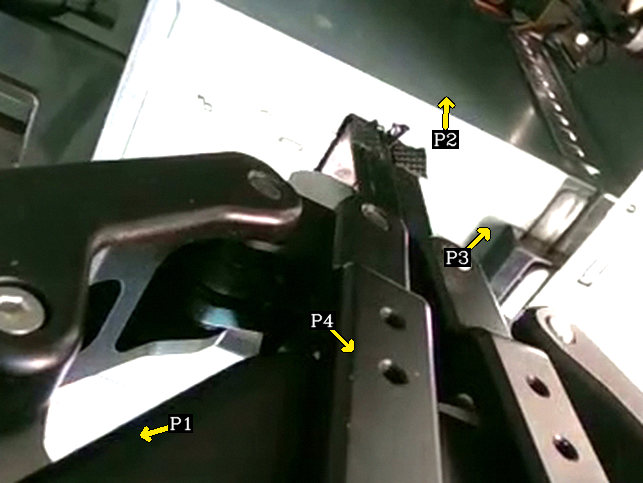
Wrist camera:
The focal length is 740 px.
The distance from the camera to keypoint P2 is 214 mm.
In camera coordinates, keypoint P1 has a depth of 72 mm.
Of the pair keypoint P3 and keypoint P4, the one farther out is keypoint P3.
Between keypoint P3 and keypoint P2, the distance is 42 mm.
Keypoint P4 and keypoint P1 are 25 mm apart.
